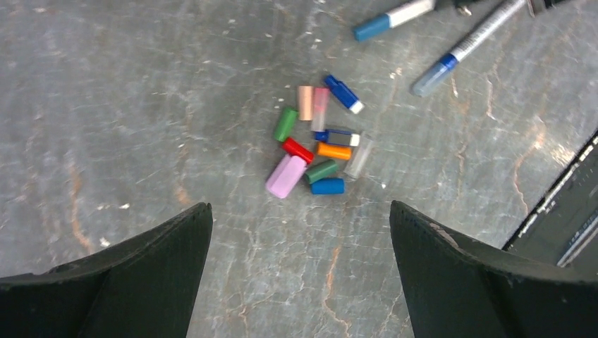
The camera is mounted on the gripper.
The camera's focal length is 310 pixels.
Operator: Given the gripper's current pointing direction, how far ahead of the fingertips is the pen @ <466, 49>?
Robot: The remaining forward travel before the fingers are even with the pen @ <466, 49> is 16.8cm.
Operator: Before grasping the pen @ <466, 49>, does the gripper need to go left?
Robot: nope
